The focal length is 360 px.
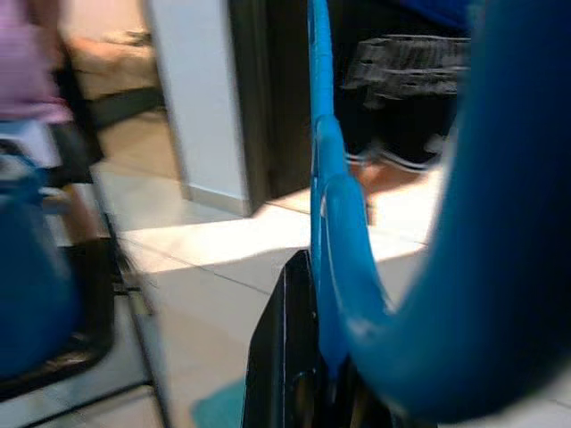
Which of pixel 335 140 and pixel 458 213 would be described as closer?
pixel 458 213

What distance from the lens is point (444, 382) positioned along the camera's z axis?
5.4 centimetres

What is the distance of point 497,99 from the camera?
5.0 cm

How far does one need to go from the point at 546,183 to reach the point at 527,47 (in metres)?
0.018

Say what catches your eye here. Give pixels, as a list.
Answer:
- hanger (327, 241)

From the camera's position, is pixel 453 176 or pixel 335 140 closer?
pixel 453 176

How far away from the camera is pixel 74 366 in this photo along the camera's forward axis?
0.593 metres

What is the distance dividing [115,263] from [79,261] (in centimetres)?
8.7

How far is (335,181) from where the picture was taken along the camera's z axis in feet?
0.238

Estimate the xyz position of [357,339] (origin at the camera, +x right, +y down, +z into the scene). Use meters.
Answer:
(0.012, 0.023, 0.063)

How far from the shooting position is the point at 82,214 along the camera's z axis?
88.9cm

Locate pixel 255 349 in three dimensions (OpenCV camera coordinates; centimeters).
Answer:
(-0.6, 2.8, 7.2)

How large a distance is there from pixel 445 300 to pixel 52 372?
27.79 inches

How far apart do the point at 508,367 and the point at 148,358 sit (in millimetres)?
859

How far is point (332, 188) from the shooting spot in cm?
7.1

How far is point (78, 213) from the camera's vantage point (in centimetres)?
89.0

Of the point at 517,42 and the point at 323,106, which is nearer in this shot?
the point at 517,42

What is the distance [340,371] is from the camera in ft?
0.211
